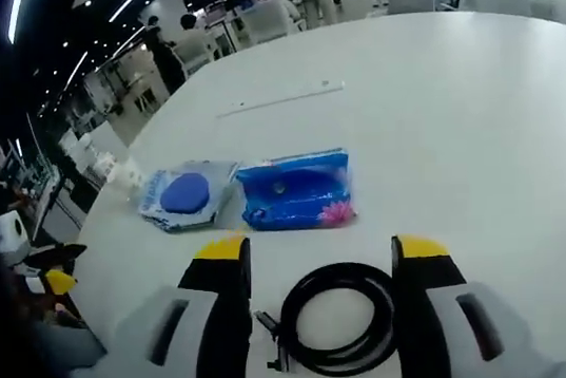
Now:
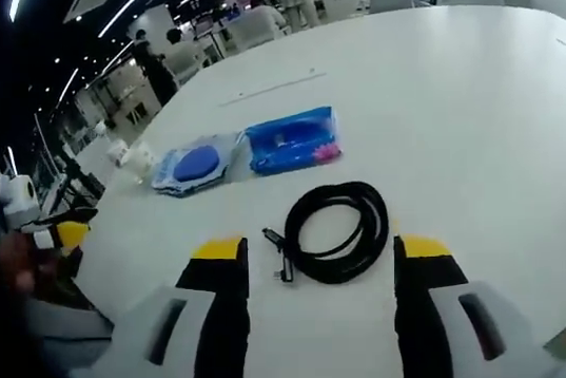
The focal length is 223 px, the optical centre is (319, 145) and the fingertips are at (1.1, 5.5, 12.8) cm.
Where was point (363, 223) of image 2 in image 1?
[374, 323]
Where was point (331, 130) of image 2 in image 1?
[345, 185]
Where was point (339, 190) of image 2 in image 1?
[349, 273]
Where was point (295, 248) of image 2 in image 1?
[292, 338]
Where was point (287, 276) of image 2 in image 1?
[282, 366]
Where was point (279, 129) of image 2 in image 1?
[279, 176]
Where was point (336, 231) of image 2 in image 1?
[342, 326]
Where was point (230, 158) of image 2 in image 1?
[221, 198]
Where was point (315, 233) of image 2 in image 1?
[317, 322]
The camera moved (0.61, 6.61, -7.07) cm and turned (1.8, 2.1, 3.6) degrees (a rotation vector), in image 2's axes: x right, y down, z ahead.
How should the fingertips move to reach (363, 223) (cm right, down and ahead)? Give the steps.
Match in image 1: (374, 323)
Lens distortion: too large to triangulate
Depth by eye ≈ 20.0 cm
Right of the camera ≈ 4.2 cm
Down from the camera ≈ 7.4 cm
From the fingertips = (right, down, depth) − fingertips = (4.2, 7.4, 20.0) − (1.1, 5.5, 12.8) = (3.1, 1.9, 7.2) cm
Between the fingers? no
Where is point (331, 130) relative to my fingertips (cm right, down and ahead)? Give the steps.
Match in image 1: (345, 185)
Lens distortion: small
With the camera's turn undone = (345, 185) rotated by (-1.8, -2.1, -3.6) degrees = (340, 191)
Disparity in y = 191 − 130 = 61 px
Pixels from centre = 191 − 145 = 46 px
Depth = (focal length × move down − pixels from centre × move ahead) ÷ disparity = (223 × 6.61 − 46 × (-7.07)) ÷ 61 = (1474.03 − (-325.22)) ÷ 61 = 1799.25 ÷ 61 = 29.5 cm
Right of the camera = (x − centre x) × depth ÷ focal length = (331 − 319) × 29.5 ÷ 223 = 1.6 cm
Down from the camera = (y − centre y) × depth ÷ focal length = (130 − 145) × 29.5 ÷ 223 = -2.0 cm
From the fingertips = (right, down, depth) − fingertips = (1.6, -2.0, 29.5) − (1.1, 5.5, 12.8) = (0.5, -7.5, 16.7) cm
Between the fingers? no
